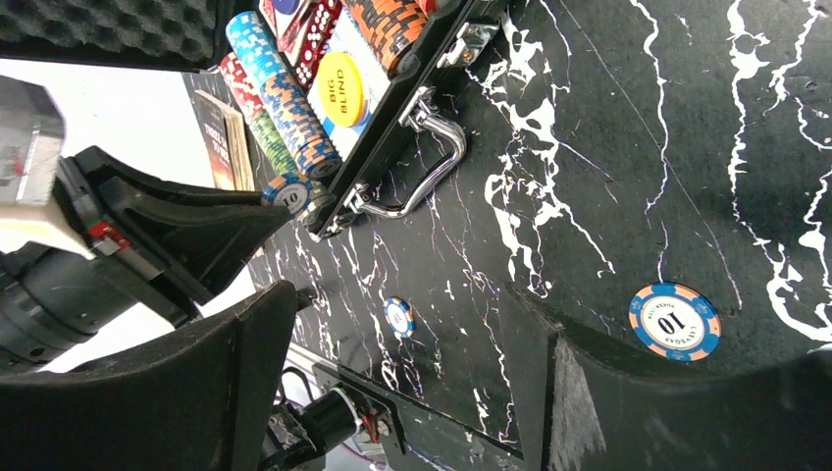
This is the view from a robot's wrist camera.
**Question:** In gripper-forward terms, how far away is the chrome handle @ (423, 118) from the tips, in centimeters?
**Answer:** About 12.9 cm along the axis.

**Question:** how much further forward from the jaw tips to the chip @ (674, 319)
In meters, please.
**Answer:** 0.016 m ahead.

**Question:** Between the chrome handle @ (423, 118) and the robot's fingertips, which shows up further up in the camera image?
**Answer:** In the camera image, the chrome handle @ (423, 118) appears further up.

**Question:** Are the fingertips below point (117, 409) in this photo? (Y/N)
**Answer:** N.

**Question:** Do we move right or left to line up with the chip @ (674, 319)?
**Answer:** I'd say right.

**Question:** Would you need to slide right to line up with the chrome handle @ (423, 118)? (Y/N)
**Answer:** Y

